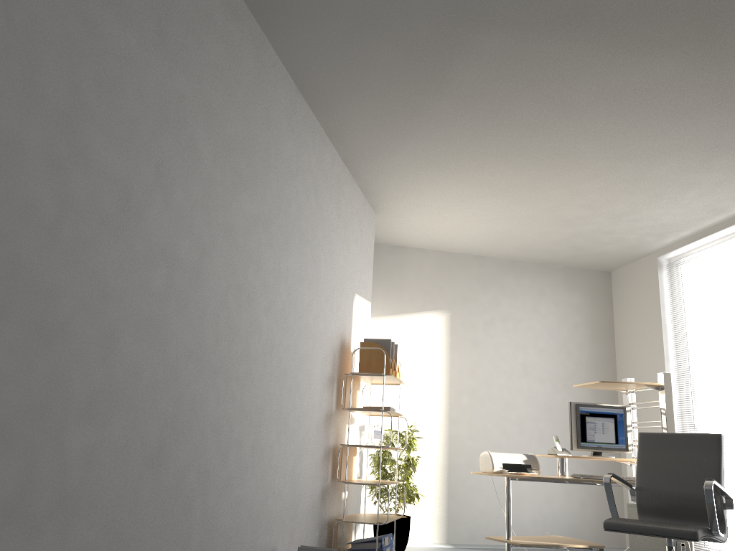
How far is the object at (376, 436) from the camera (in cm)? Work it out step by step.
Edge pixels: (364, 431), (390, 431)
Real span ≈ 18.6 cm
Span in pixels = 390 - 364 = 26 px
Focal length ≈ 640 px
Distance from the camera = focal length * real span / span in pixels = 640 * 18.6 / 26 = 457.8 cm
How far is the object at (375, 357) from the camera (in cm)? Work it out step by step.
Edge pixels: (359, 356), (393, 356)
Real span ≈ 26.1 cm
Span in pixels = 393 - 359 = 34 px
Distance from the camera = focal length * real span / span in pixels = 640 * 26.1 / 34 = 491.3 cm
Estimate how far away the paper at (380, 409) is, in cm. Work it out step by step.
Edge pixels: (362, 408), (395, 409)
Real span ≈ 25.0 cm
Span in pixels = sqrt((395 - 362)^2 + (409 - 408)^2) = 33 px
Distance from the camera = focal length * real span / span in pixels = 640 * 25.0 / 33 = 484.8 cm
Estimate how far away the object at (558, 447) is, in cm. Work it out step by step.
Edge pixels: (547, 452), (570, 452)
Real span ≈ 17.7 cm
Span in pixels = 570 - 547 = 23 px
Distance from the camera = focal length * real span / span in pixels = 640 * 17.7 / 23 = 492.5 cm
